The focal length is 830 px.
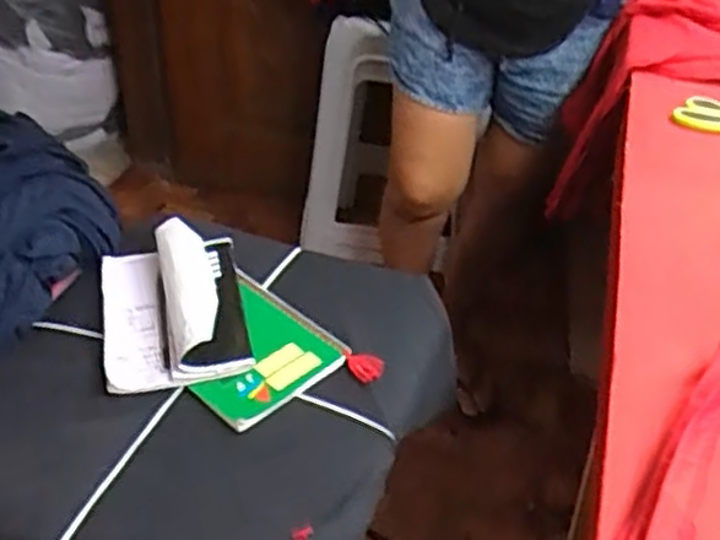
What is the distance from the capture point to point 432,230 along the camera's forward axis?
149.5cm

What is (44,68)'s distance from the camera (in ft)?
7.46

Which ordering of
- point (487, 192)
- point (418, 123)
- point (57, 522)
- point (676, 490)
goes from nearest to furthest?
point (676, 490) → point (57, 522) → point (418, 123) → point (487, 192)

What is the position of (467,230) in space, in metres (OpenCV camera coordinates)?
(0.218, -0.080, 1.660)

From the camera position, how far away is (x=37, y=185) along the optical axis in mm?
884

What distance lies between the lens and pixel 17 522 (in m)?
0.69

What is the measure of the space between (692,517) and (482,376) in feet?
4.20

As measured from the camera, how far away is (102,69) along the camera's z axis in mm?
2284

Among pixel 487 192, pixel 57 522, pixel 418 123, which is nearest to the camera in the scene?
pixel 57 522

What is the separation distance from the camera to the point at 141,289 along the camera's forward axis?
2.985 feet

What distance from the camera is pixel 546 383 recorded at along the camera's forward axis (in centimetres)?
167.9

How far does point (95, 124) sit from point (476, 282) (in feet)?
4.31

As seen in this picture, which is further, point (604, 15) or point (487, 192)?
point (487, 192)

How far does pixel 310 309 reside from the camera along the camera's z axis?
3.092ft

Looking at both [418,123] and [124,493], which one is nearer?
[124,493]

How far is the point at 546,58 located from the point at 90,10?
4.349 feet

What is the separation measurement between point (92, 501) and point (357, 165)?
1514 millimetres

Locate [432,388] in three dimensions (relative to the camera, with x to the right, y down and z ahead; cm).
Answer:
(7.9, 13.0, 90.2)

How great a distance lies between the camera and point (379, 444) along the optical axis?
0.79 metres

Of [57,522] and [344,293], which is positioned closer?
[57,522]

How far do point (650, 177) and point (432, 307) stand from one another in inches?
10.73

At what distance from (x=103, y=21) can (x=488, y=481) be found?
147.5cm

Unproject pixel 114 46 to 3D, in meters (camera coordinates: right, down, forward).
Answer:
(-0.644, -0.589, 2.205)
